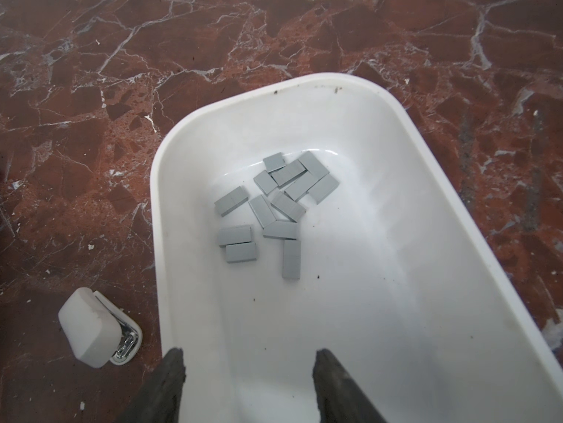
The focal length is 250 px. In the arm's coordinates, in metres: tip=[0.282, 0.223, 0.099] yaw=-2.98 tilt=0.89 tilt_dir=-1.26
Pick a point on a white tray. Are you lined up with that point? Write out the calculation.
White tray: at (403, 296)
Going straight down, the gripper lands at: (266, 347)
Error right in the image ≈ 0.096 m
Error up in the image ≈ 0.029 m
Image right, in the arm's axes = (cos(yaw), sin(yaw)) = (cos(-2.98), sin(-2.98)) = (-0.987, -0.161)
Image up, in the arm's axes = (-sin(yaw), cos(yaw)) = (0.161, -0.987)
Move = error right × image right + error up × image up = 0.096 × (-0.987, -0.161) + 0.029 × (0.161, -0.987) = (-0.090, -0.044) m
Goal = tip + move = (0.282, 0.223) + (-0.090, -0.044) = (0.192, 0.179) m
Length of the move = √((-0.090)² + (-0.044)²) = 0.100 m
Lined up (within 0.02 m)? 0.100 ≥ 0.02, so no
